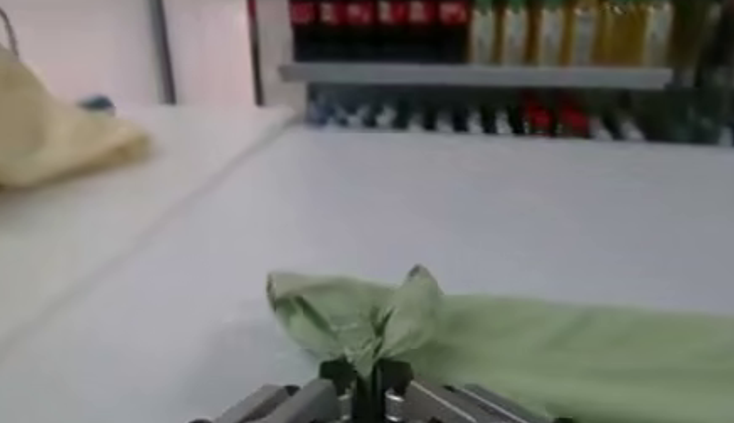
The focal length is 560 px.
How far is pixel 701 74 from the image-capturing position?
1166 mm

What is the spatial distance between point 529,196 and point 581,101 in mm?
1187

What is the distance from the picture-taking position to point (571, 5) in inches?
49.43

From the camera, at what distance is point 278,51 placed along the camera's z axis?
4.631 ft

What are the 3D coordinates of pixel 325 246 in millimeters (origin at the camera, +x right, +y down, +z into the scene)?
(-27, 23, 353)

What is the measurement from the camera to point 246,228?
1.237 feet

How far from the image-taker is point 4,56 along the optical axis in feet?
1.590

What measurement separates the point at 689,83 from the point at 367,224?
3.552 feet

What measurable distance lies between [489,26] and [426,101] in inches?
13.75

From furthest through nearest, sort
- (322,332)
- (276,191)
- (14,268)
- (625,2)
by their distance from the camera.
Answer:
(625,2)
(276,191)
(14,268)
(322,332)

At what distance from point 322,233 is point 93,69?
79.76 inches

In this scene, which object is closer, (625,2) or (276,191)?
(276,191)

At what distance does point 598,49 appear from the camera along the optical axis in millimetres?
1276

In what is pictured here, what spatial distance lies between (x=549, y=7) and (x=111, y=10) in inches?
61.45

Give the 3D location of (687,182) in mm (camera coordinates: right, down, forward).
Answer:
(251, -22, 449)

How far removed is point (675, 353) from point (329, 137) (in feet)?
1.267

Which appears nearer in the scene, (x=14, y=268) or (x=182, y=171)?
(x=14, y=268)

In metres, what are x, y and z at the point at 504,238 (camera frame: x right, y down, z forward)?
(0.088, 0.018, 0.364)

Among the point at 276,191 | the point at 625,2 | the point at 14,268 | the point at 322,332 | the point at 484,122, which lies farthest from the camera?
the point at 484,122

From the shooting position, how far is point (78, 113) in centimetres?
49.9

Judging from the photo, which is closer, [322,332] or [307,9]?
[322,332]

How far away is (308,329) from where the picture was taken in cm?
25.5

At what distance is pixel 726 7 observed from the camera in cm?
110.7
